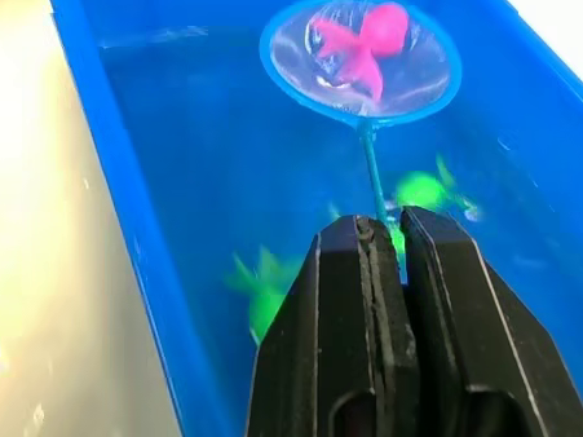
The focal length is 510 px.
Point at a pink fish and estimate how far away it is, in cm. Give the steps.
Position in the image: (380, 39)
Edges: (315, 20), (391, 55)
Apparent size = √((391 - 315)² + (55 - 20)²) = 84 px
Physical size ≈ 3.3 cm
Distance from the camera = focal length · physical size / apparent size = 510 · 3.3 / 84 = 20.0 cm
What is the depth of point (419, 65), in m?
0.199
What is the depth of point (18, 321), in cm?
20.6
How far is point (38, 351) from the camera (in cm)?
20.0
